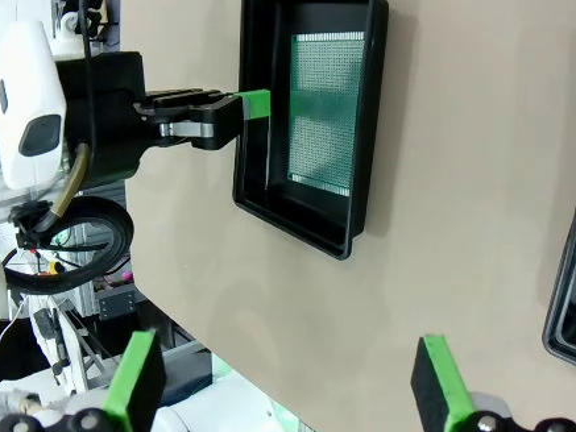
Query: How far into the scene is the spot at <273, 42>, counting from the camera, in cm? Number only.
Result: 36.6
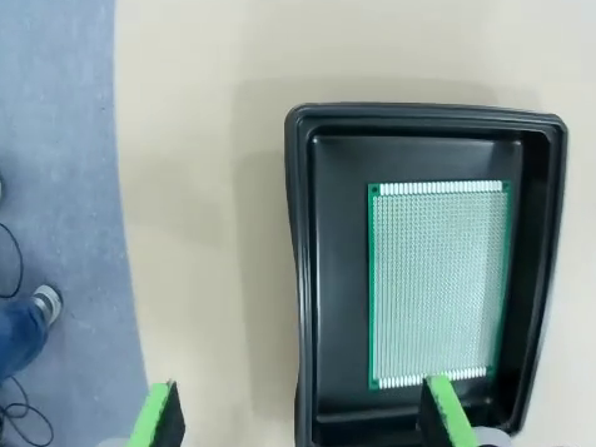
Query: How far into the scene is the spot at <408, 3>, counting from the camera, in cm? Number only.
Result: 20.6
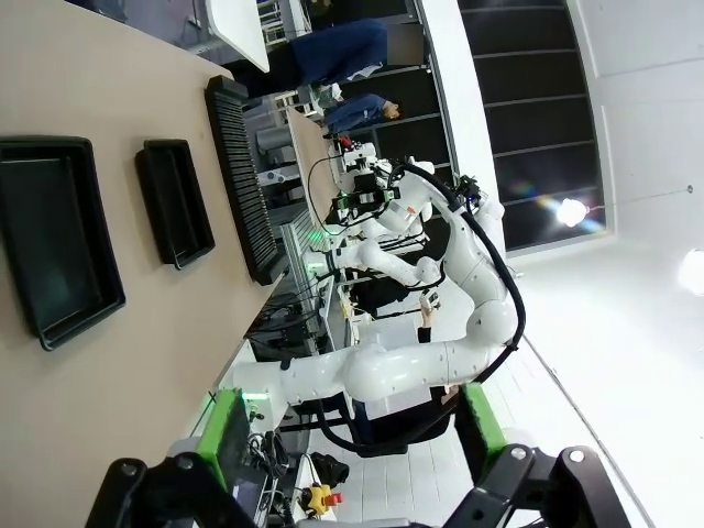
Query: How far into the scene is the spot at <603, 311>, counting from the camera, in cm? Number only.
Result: 391.5
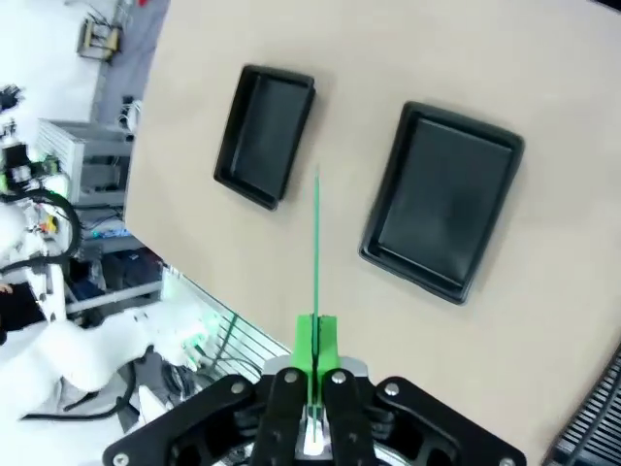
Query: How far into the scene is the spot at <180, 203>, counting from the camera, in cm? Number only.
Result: 63.4
